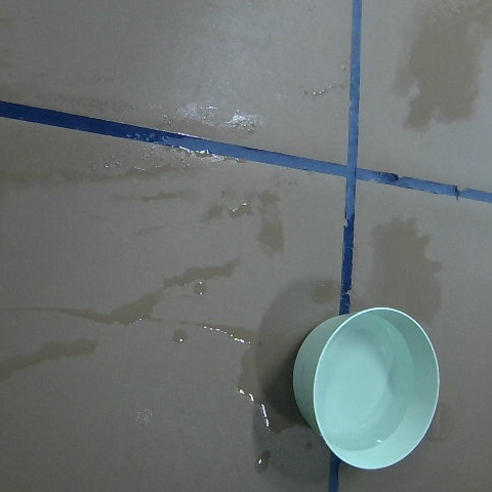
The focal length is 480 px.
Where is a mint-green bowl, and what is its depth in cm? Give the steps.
Pixel: (368, 387)
Edges: (297, 406), (439, 373)
Size in the image = √((439 − 297)² + (406 − 373)²) = 146 px
Actual size ≈ 12.0 cm
Distance from the camera = focal length × actual size ÷ size in the image = 480 × 12.0 ÷ 146 = 39.5 cm
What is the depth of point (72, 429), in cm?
31.5
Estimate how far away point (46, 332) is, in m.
0.310
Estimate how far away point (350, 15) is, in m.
0.411
